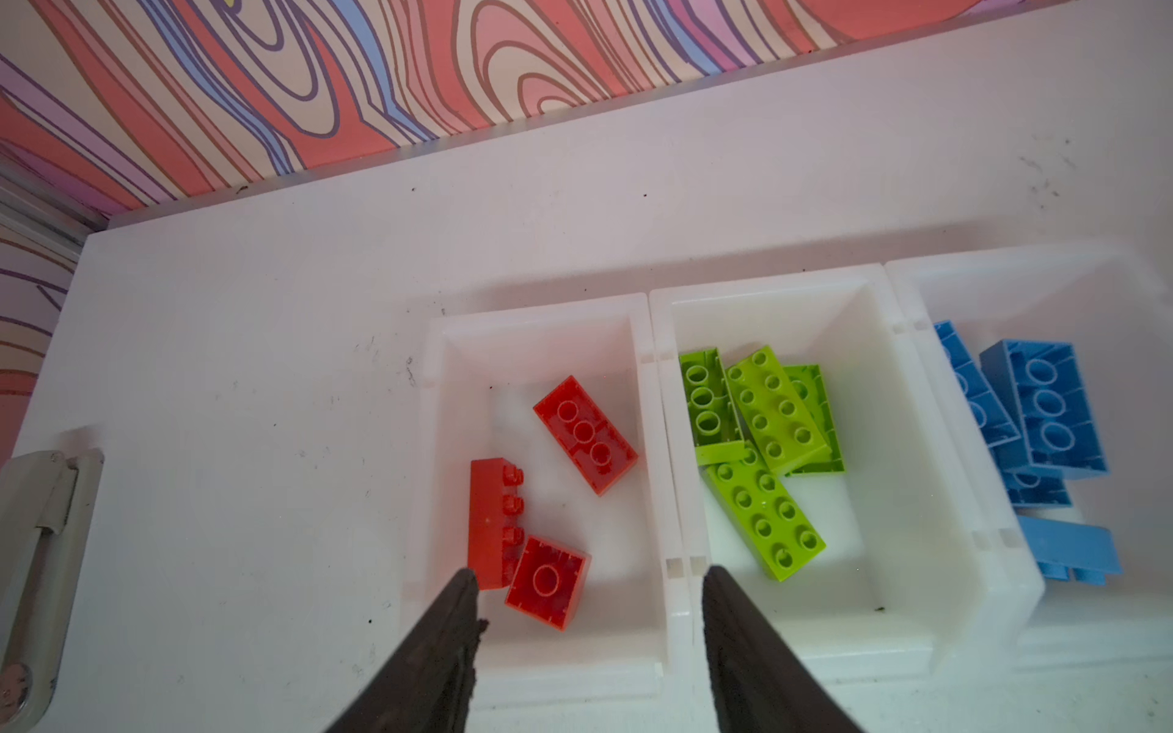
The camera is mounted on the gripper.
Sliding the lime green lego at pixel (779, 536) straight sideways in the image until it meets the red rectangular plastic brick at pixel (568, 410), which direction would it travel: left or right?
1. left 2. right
1.
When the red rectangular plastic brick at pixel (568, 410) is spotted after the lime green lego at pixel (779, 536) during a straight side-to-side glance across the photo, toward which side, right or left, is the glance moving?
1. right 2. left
2.
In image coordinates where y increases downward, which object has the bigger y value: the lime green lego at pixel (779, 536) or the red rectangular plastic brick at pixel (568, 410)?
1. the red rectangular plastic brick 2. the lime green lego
2.
